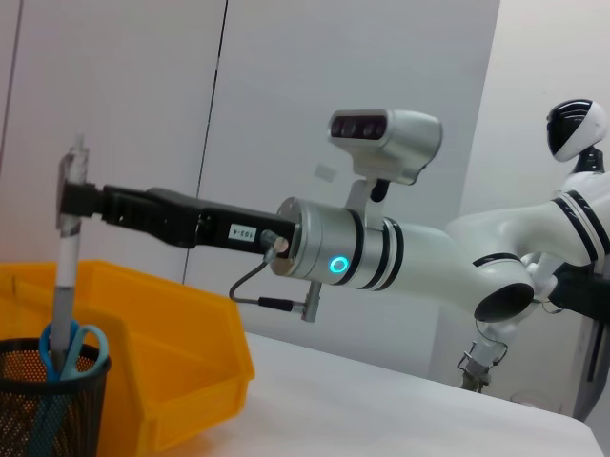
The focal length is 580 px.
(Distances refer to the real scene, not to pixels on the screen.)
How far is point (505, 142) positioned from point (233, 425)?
2.103 metres

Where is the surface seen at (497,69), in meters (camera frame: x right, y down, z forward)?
(0.805, -0.659, 2.377)

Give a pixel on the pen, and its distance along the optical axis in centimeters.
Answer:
(62, 276), 36.6 centimeters

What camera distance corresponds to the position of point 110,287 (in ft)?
1.948

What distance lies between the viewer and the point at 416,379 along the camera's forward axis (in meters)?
0.790

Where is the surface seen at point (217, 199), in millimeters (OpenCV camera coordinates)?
(-123, -48, 880)

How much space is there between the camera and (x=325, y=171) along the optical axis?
2.806 feet

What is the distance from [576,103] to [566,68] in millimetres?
445

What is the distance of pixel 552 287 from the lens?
6.355 feet

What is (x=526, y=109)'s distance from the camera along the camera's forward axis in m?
2.352

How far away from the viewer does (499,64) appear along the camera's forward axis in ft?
7.787

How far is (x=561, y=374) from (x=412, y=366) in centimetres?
163.8

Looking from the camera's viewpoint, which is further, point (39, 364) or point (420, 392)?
point (420, 392)

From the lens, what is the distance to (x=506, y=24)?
7.784ft

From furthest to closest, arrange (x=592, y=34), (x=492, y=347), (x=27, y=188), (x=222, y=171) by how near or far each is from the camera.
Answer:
(x=592, y=34) → (x=492, y=347) → (x=222, y=171) → (x=27, y=188)

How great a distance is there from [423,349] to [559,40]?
1.952 meters

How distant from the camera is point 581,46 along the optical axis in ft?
7.622

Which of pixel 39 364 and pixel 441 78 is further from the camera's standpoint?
pixel 441 78
